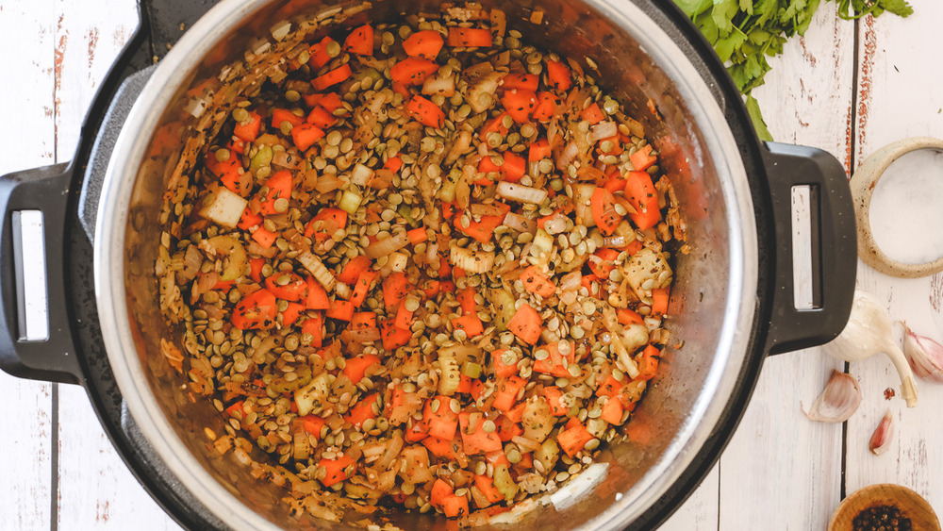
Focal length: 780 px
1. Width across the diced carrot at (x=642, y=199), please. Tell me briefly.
Best guess: 1.3 centimeters.
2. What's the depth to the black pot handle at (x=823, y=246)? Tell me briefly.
Somewhere near 29.2 centimeters.
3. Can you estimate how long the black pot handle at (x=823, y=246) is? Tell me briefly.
Best guess, 7.3 centimeters.
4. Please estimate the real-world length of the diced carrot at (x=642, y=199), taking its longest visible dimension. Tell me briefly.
About 2.5 centimeters.
